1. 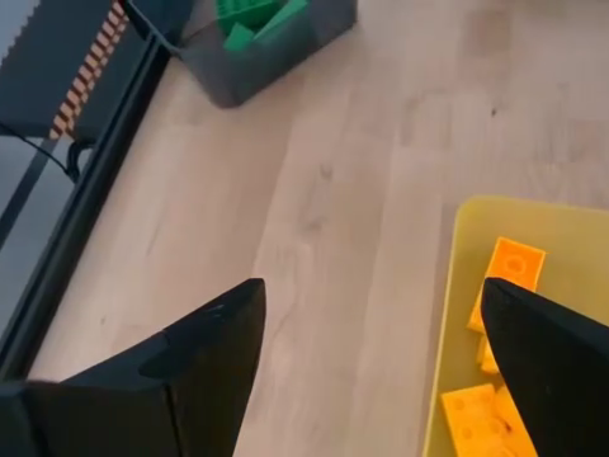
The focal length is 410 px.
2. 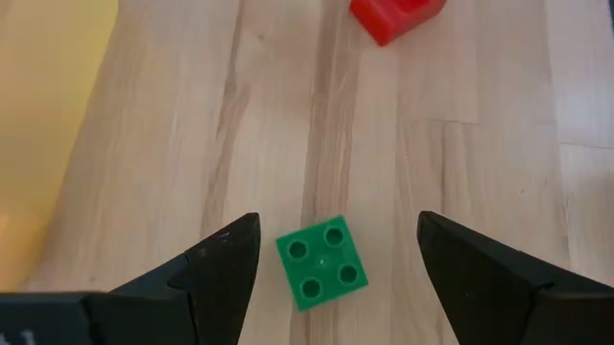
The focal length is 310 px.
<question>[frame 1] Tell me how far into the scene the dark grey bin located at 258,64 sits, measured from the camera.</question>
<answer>373 mm</answer>
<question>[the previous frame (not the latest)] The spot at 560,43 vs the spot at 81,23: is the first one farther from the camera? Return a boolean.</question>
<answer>False</answer>
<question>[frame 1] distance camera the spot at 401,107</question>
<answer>357 mm</answer>
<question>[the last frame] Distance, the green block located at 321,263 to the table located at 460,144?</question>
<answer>100 mm</answer>
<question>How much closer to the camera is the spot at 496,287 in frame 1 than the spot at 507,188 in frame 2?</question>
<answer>65 mm</answer>
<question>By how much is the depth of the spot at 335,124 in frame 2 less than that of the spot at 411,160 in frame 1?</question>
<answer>171 mm</answer>
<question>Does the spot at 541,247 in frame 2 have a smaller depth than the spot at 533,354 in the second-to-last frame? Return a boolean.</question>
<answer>False</answer>
